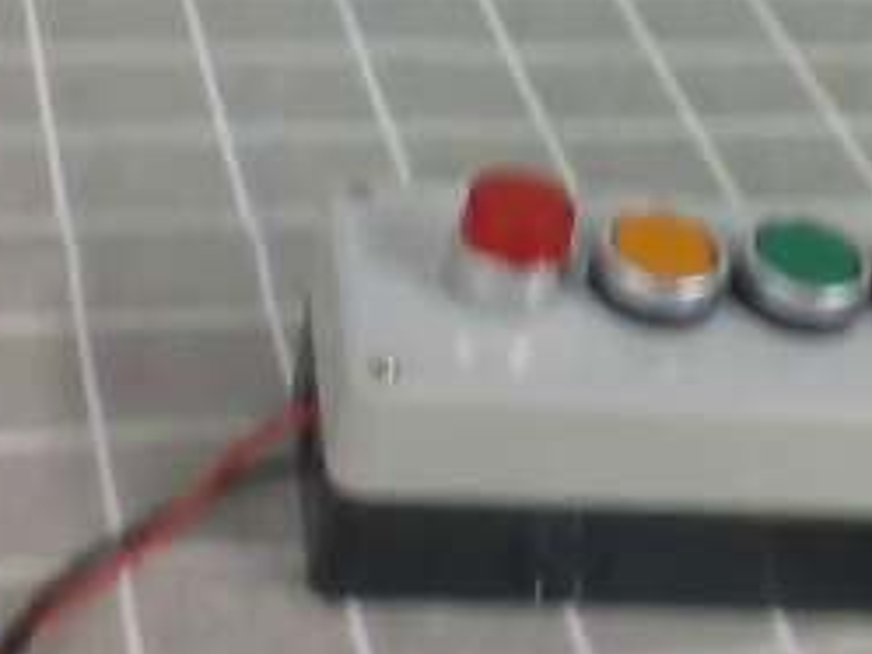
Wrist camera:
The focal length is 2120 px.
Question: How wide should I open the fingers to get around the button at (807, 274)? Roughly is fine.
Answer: About 3 cm, judging by the image.

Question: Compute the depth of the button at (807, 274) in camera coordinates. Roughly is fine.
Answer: 45 cm from the camera.

